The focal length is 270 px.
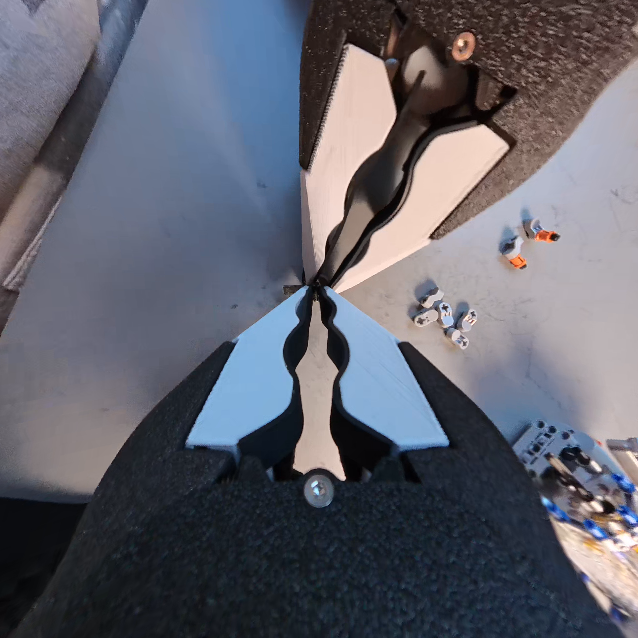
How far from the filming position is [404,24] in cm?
8.6

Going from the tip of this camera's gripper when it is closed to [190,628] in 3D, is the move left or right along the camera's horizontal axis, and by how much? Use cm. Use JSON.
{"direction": "left", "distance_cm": 1.8}

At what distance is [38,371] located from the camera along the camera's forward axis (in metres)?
0.145

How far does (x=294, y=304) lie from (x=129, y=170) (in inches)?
4.82

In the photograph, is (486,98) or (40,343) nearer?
(486,98)

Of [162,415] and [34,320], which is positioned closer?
[162,415]

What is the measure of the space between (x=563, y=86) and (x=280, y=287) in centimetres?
13.6

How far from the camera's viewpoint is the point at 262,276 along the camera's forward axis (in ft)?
0.525

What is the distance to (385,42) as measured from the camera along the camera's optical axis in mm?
85

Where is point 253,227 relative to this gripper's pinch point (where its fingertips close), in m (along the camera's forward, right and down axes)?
(0.005, -0.039, -0.039)

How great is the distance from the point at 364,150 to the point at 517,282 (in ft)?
0.492

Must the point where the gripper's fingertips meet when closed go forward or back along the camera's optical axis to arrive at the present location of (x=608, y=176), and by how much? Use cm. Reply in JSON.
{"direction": "forward", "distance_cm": 3.7}

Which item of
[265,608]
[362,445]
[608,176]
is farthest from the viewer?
[608,176]

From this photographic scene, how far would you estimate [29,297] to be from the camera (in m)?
0.142

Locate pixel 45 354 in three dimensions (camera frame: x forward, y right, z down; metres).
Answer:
(0.145, -0.148, 0.019)

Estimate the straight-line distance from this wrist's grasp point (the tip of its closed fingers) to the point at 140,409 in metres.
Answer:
0.122

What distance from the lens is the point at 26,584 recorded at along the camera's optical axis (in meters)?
0.131

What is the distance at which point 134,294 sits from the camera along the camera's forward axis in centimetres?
15.0

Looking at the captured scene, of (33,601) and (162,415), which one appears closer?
(162,415)

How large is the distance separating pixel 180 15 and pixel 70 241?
13.5 cm

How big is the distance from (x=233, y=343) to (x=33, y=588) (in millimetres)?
168

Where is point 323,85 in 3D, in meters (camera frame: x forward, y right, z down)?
(0.093, 0.002, -0.081)

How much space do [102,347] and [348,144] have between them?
0.162 m

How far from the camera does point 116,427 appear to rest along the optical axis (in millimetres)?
152

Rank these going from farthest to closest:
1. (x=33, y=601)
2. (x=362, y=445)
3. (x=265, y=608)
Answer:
(x=33, y=601), (x=362, y=445), (x=265, y=608)

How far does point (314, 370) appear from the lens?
0.168 metres

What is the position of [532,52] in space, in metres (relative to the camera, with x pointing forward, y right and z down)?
(0.076, 0.060, -0.076)
